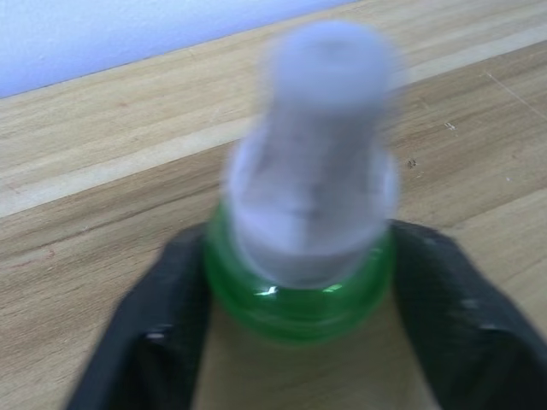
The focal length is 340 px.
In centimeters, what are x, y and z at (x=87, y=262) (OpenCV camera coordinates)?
(-5.7, 1.8, 10.3)

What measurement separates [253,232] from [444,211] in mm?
75

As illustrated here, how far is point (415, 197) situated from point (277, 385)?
0.072 metres

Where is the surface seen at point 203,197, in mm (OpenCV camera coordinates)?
(-23, -2, 112)

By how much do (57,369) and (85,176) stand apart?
0.062m

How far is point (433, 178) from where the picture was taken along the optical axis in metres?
0.114

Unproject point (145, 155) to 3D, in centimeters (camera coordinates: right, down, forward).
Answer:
(-4.6, -1.8, 12.1)

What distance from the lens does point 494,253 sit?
0.102m

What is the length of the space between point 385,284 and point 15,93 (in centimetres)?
15.3

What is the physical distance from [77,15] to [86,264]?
0.299ft

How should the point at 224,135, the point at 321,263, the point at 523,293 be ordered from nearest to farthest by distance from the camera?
the point at 321,263 < the point at 523,293 < the point at 224,135

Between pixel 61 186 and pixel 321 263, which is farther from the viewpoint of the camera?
pixel 61 186

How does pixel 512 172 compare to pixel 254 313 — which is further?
pixel 512 172

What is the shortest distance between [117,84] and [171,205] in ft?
0.206

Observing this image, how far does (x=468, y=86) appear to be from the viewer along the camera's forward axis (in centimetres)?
13.2

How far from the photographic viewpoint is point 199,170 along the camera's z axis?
0.118 metres

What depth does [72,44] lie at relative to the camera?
12.8 cm

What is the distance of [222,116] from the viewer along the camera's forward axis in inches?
5.05

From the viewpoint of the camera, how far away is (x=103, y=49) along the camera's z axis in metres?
0.133

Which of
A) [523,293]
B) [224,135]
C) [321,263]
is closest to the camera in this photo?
[321,263]

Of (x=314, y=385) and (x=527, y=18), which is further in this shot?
(x=527, y=18)

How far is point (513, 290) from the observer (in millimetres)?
97

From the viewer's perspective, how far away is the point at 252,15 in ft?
0.479
